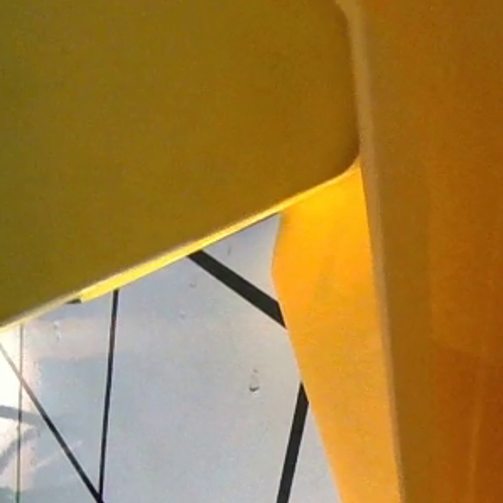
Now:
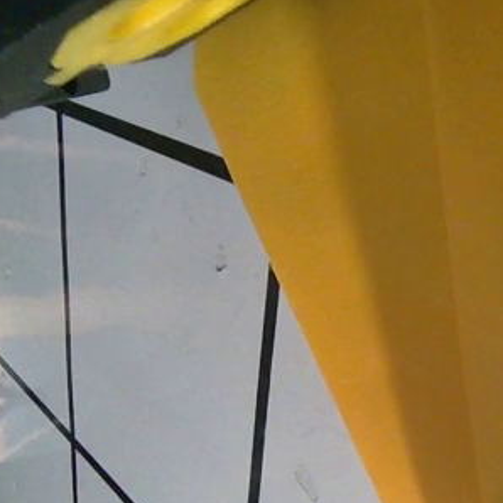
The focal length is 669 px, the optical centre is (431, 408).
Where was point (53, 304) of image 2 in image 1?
[96, 375]
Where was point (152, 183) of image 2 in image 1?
[200, 296]
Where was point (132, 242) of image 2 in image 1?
[176, 342]
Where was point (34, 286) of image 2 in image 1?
[81, 353]
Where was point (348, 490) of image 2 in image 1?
out of view
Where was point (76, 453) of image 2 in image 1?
out of view
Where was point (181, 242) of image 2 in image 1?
[220, 355]
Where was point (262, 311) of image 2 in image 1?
[288, 438]
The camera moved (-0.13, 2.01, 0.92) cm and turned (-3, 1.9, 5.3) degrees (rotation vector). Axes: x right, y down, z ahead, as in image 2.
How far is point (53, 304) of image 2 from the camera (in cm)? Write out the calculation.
Match in image 1: (96, 375)
Lens distortion: small
Corrected for the turn = (96, 375) rotated by (3, -1.9, -5.3) degrees = (64, 372)
Shift in y = 372 - 304 = 68 px
Pixels from centre = 372 - 408 = -36 px
Depth = (focal length × move down - pixels from centre × move ahead) / shift = (669 × 2.01 - (-36) × 0.92) / 68 = (1344.69 - (-33.12)) / 68 = 1377.81 / 68 = 20.3 cm
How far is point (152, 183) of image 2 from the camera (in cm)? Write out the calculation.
Match in image 1: (200, 296)
Lens distortion: small
Corrected for the turn = (200, 296) rotated by (3, -1.9, -5.3) degrees = (161, 282)
Shift in y = 282 - 183 = 99 px
Pixels from centre = 282 - 408 = -126 px
Depth = (focal length × move down - pixels from centre × move ahead) / shift = (669 × 2.01 - (-126) × 0.92) / 99 = (1344.69 - (-115.92)) / 99 = 1460.61 / 99 = 14.8 cm
